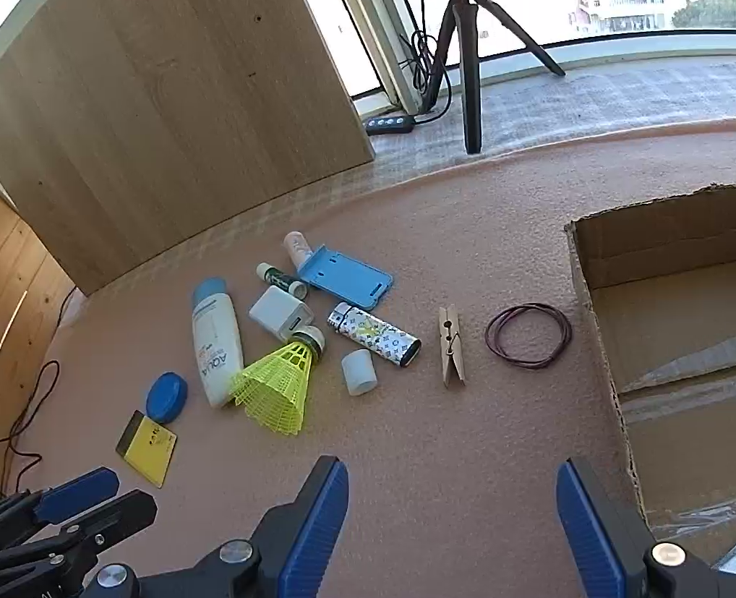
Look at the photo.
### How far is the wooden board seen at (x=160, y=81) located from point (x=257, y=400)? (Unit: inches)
15.2

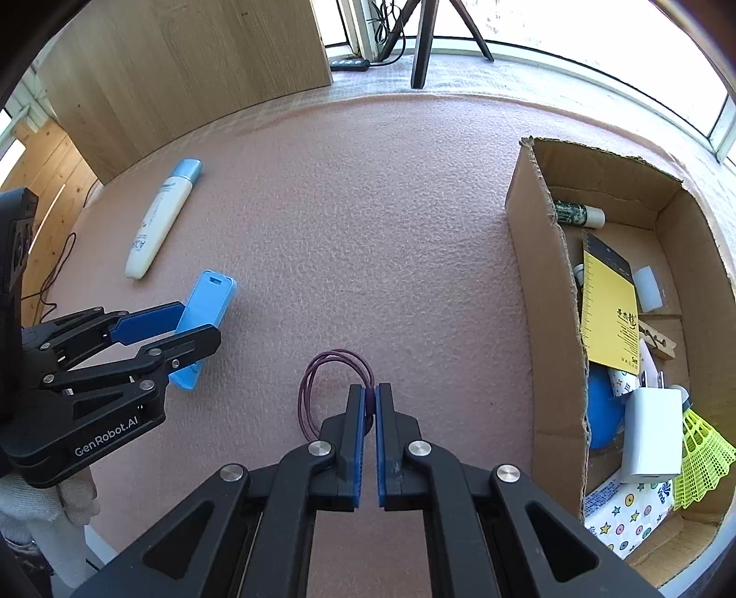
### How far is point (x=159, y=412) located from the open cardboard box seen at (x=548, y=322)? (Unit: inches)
6.9

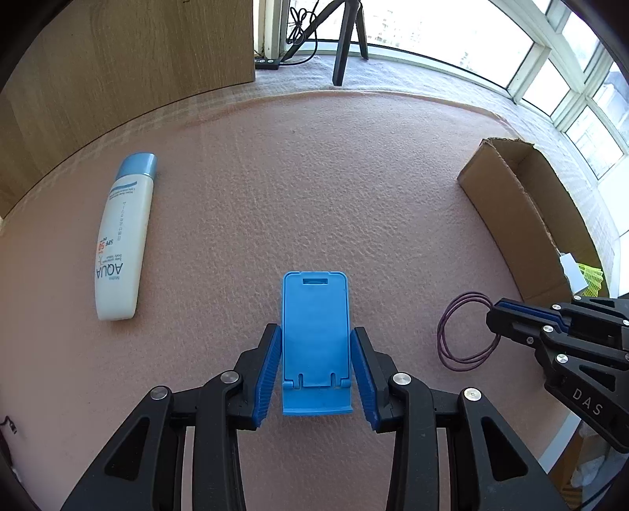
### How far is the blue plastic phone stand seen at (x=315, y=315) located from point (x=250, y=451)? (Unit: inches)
3.8

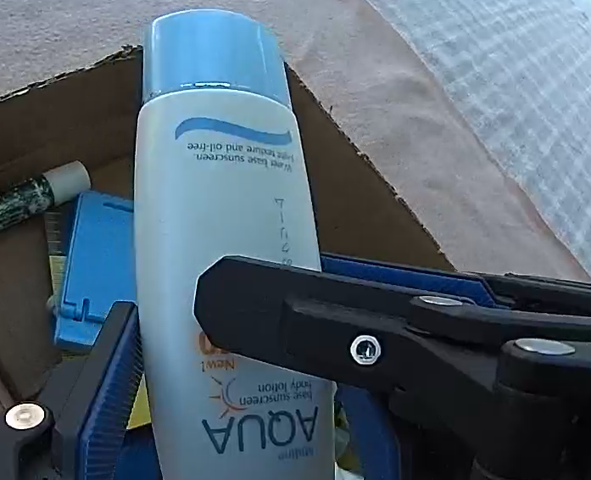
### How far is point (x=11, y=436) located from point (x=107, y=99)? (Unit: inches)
6.3

